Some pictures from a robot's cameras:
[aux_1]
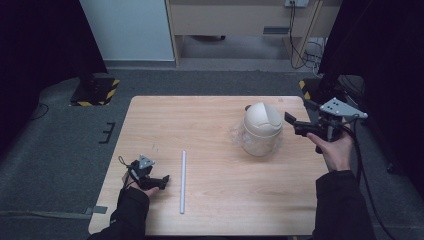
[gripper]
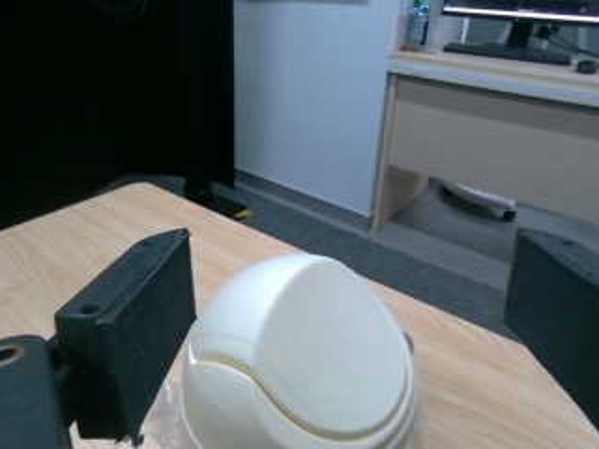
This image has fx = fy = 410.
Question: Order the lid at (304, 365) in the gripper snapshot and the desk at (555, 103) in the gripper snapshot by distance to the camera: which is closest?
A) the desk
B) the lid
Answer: B) the lid

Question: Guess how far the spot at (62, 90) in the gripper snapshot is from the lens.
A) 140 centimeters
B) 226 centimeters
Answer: A) 140 centimeters

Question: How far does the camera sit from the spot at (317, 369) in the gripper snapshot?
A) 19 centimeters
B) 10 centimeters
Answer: A) 19 centimeters

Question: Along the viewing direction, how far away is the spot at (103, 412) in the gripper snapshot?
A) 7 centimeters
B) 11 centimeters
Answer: A) 7 centimeters

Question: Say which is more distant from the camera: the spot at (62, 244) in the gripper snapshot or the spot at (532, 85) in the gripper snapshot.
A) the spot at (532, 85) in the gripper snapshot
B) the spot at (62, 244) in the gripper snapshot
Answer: A) the spot at (532, 85) in the gripper snapshot

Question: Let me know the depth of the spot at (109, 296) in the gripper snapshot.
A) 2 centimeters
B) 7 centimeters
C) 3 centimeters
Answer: B) 7 centimeters

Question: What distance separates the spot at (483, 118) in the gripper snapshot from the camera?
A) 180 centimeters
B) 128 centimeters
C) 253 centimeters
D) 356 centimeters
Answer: B) 128 centimeters

